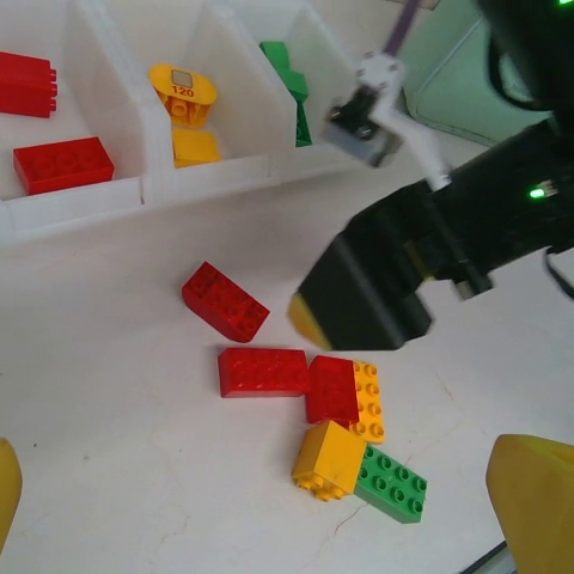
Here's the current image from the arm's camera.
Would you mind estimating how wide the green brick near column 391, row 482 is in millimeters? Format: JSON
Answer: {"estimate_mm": 35}
